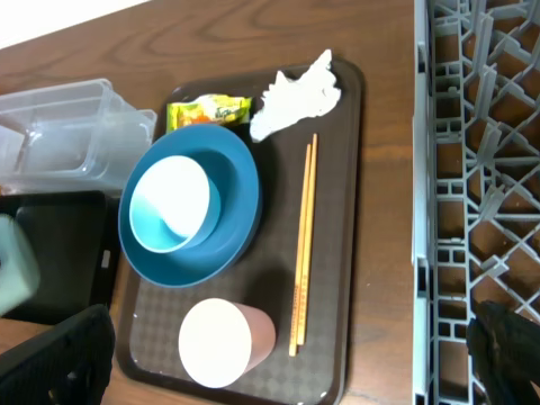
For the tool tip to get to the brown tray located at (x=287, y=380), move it 0 centimeters right, 26 centimeters down and 20 centimeters forward.
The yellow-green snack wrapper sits 45 centimeters from the gripper's fingertips.
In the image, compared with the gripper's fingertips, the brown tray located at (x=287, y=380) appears lower.
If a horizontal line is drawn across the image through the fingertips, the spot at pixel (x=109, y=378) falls below it.
